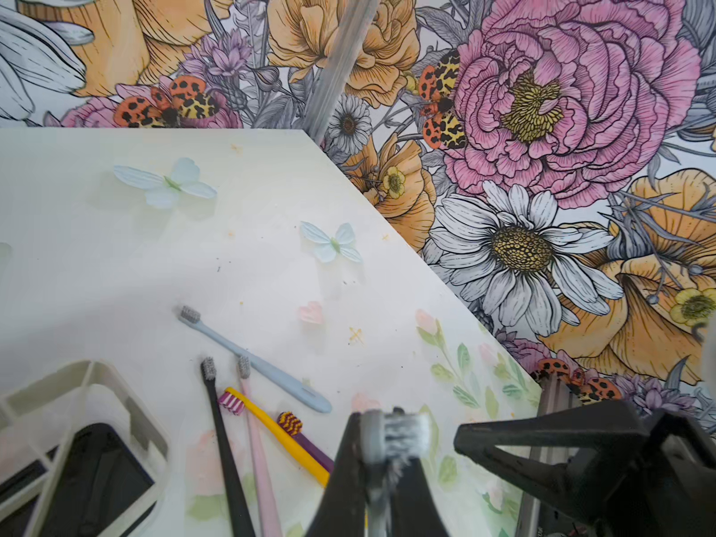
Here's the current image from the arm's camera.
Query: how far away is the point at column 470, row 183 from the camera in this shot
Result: Around 22.2 inches.
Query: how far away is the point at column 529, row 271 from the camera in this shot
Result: Around 21.6 inches.
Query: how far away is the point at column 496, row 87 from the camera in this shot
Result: Around 19.1 inches.
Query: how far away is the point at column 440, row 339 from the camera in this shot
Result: Around 19.2 inches.
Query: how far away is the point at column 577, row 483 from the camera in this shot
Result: Around 5.5 inches.
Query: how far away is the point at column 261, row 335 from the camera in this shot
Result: Around 14.0 inches.
